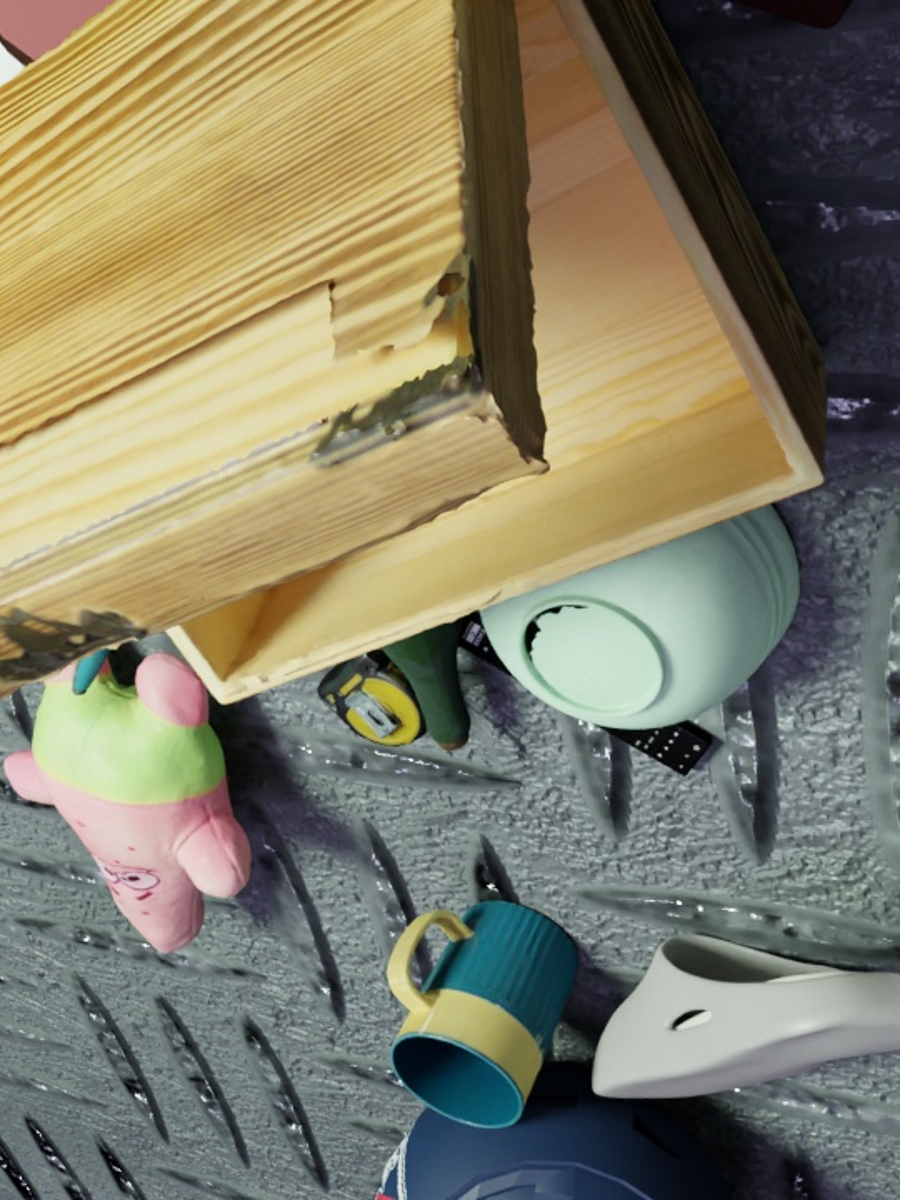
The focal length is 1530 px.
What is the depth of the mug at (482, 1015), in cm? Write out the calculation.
Endpoints: (482, 901), (482, 1129)
Real size ≈ 13.5 cm
Size in the image = 1129 - 901 = 228 px
Distance = focal length × real size / size in the image = 1530 × 13.5 / 228 = 90.6 cm
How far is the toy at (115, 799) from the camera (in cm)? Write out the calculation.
Endpoints: (52, 676), (242, 890)
Real size ≈ 17.5 cm
Size in the image = √((242 - 52)² + (890 - 676)²) = 286 px
Distance = focal length × real size / size in the image = 1530 × 17.5 / 286 = 93.6 cm
